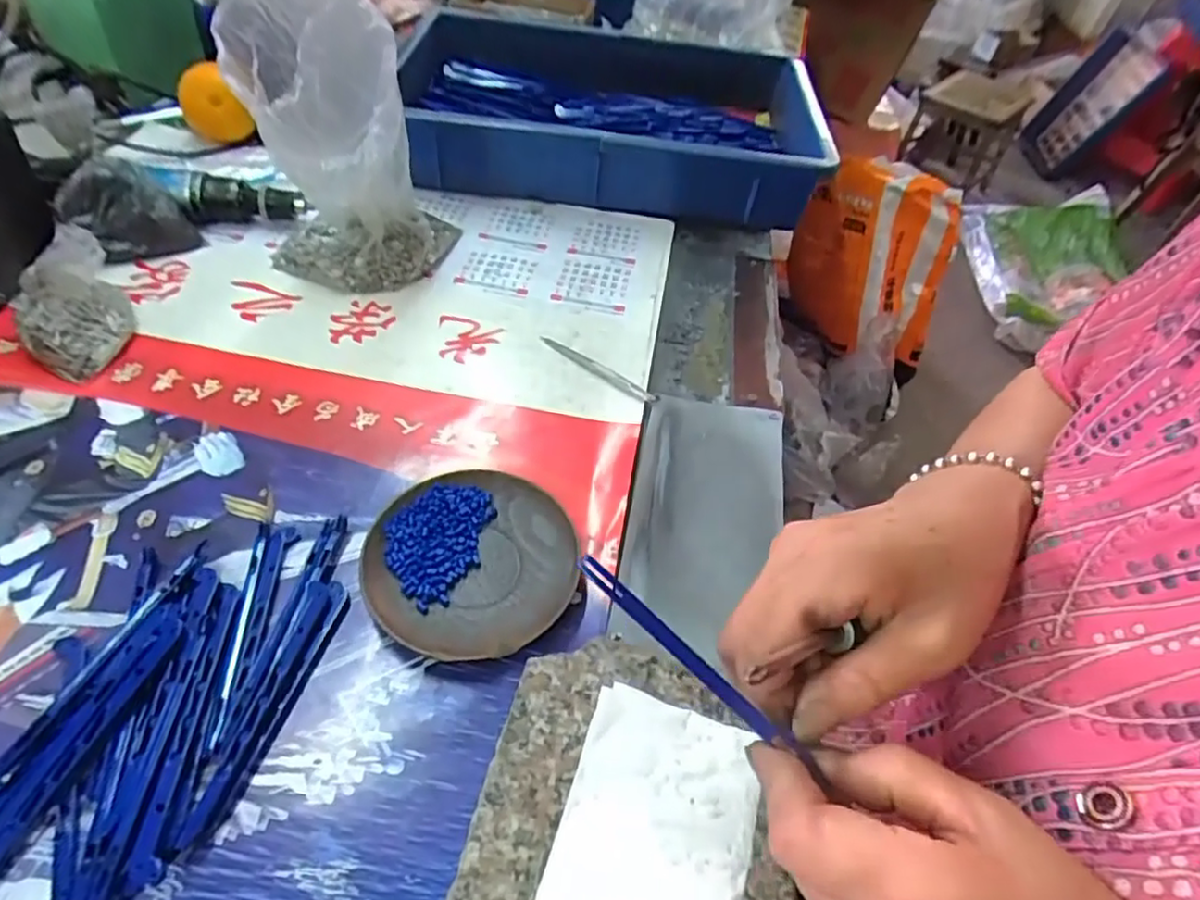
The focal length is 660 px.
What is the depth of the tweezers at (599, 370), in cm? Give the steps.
Edges: (544, 337), (652, 403)
Real size across the view ~ 9.3 cm
Size in the image = sqrt((652 - 544)**2 + (403 - 337)**2) = 127 px
Distance = focal length * real size / size in the image = 660 * 9.3 / 127 = 48.3 cm
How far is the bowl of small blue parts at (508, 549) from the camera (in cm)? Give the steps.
Edges: (359, 565), (579, 565)
Real size across the view ~ 12.2 cm
Size in the image = 579 - 359 = 220 px
Distance = focal length * real size / size in the image = 660 * 12.2 / 220 = 36.6 cm
